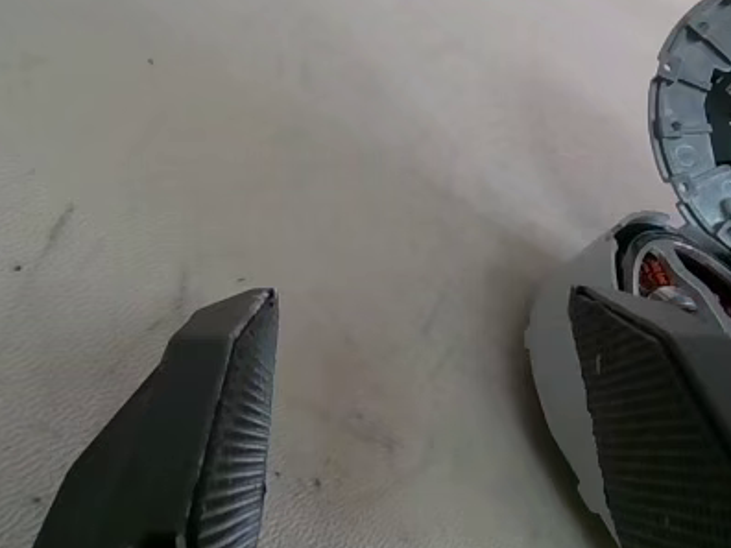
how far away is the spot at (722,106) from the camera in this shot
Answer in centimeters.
Roughly 19.1 cm.

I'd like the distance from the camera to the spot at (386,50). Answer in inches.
Roughly 8.8 in.

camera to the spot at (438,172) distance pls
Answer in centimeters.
Roughly 20.2 cm.

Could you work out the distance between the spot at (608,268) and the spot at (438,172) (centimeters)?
Roughly 5.2 cm.

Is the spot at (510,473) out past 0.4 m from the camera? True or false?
False.

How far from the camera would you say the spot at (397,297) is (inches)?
Roughly 6.4 in.

